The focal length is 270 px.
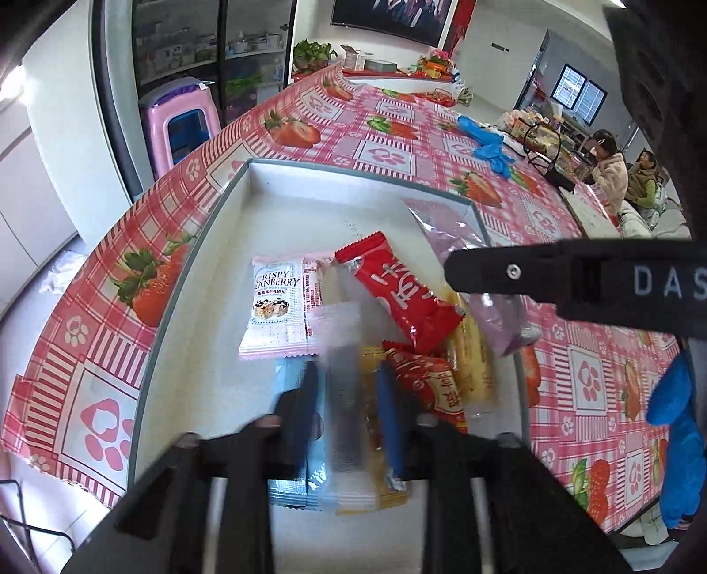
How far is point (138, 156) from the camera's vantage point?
0.677 m

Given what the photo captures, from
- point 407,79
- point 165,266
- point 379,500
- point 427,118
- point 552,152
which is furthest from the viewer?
point 407,79

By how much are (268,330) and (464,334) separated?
114 mm

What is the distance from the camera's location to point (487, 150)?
14.49 inches

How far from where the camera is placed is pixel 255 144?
9.55 inches

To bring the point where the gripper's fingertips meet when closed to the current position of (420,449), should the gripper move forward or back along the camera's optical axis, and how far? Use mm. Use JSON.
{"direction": "back", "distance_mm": 60}

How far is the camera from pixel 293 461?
2.62 inches

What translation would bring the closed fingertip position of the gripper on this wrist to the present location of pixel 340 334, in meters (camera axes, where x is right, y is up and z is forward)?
(-0.003, 0.018, 0.007)

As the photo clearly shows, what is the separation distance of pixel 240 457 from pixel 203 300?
122 mm

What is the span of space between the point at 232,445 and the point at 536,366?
224 millimetres

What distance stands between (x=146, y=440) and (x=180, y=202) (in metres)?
0.166

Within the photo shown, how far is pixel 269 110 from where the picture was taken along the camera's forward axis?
25.4 cm

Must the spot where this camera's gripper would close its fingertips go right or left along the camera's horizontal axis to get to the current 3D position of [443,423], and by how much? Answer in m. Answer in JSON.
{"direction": "right", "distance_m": 0.031}

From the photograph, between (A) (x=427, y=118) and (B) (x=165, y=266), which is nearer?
(B) (x=165, y=266)

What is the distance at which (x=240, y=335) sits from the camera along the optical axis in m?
0.156

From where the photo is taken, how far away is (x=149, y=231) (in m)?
0.146

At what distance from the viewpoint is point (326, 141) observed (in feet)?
0.993

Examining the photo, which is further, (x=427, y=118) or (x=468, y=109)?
(x=468, y=109)

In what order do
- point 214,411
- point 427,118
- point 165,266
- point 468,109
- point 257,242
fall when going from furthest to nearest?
1. point 468,109
2. point 427,118
3. point 257,242
4. point 165,266
5. point 214,411

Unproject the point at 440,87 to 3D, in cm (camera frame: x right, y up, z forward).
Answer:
(111.6, 256.4, 234.8)

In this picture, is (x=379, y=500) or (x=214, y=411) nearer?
(x=379, y=500)

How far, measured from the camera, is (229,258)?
0.596 ft

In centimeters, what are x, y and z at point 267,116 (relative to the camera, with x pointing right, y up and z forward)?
(-9.3, 21.6, 25.3)

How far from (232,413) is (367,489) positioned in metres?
0.082

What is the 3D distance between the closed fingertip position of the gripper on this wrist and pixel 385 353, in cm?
2.6

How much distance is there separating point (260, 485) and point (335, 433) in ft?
0.214

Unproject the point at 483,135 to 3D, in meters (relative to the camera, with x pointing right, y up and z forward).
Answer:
(0.259, 0.317, 0.400)
